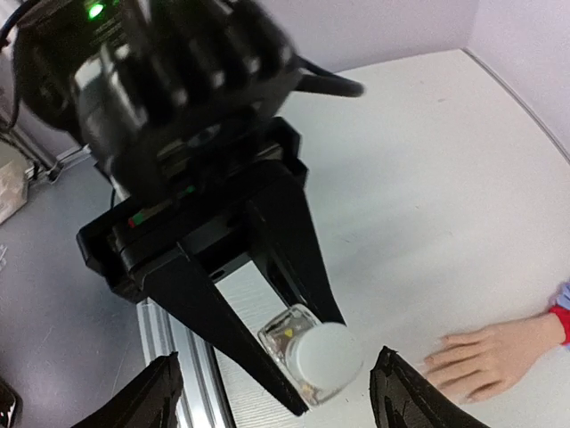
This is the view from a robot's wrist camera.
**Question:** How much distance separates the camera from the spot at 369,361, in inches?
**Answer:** 12.9 inches

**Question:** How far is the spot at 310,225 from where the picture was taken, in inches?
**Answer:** 4.6 inches

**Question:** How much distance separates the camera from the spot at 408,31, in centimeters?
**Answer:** 55.4 centimeters

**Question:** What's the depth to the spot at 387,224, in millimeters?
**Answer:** 411 millimeters

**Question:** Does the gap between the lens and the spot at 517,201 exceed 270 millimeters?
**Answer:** yes

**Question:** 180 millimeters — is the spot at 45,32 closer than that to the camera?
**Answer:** yes

